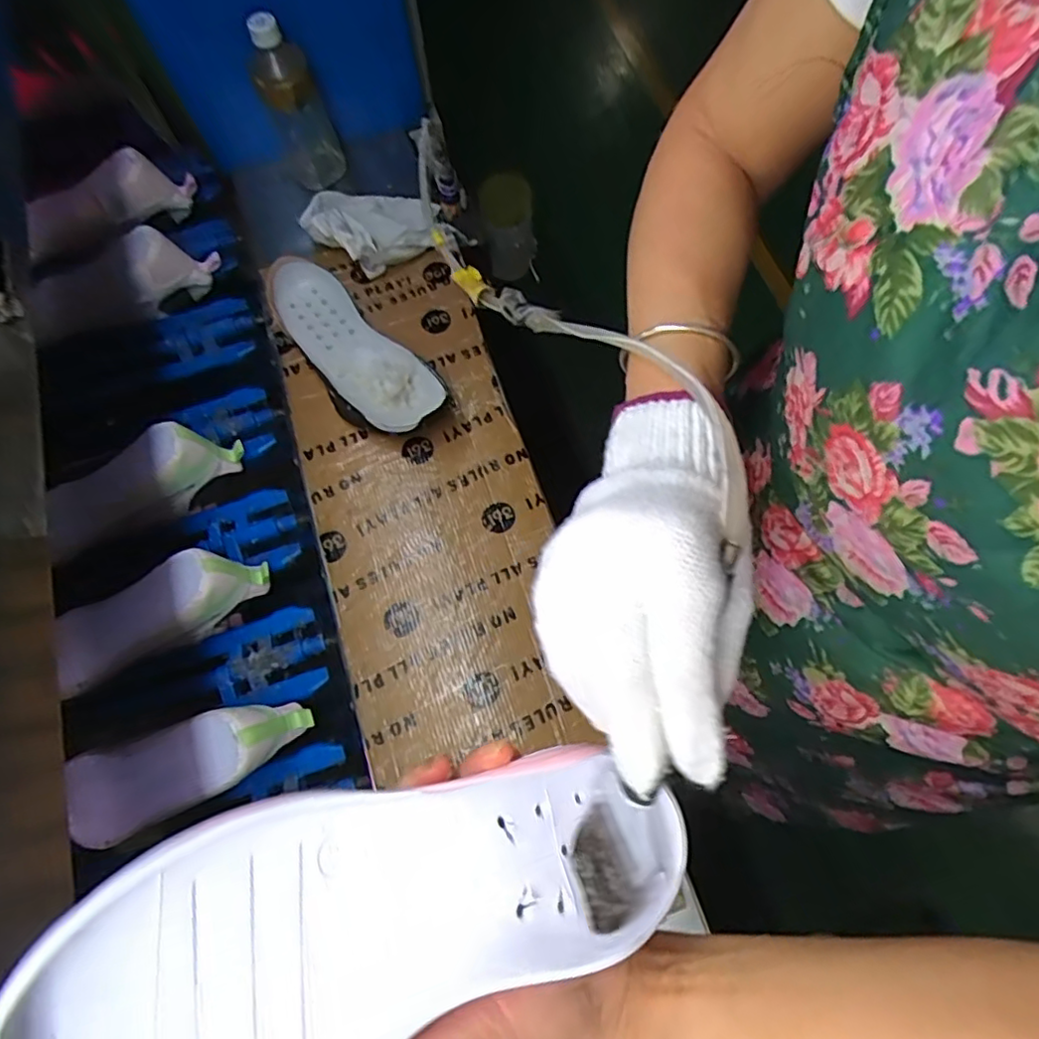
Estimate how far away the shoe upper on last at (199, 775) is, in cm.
52.5
